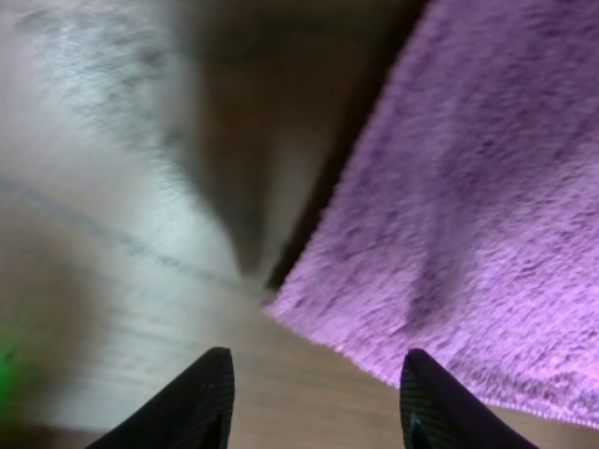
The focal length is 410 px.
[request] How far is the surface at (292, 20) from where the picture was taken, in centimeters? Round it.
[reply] The depth is 7 centimeters.
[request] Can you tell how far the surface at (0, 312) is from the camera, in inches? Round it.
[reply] Estimated at 4 inches.
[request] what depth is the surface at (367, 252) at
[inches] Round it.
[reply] Estimated at 4 inches.
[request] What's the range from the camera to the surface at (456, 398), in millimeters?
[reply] It's 67 millimeters away.
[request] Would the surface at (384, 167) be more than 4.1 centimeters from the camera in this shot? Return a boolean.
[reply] true
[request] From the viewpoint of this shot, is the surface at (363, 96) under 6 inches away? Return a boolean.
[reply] true
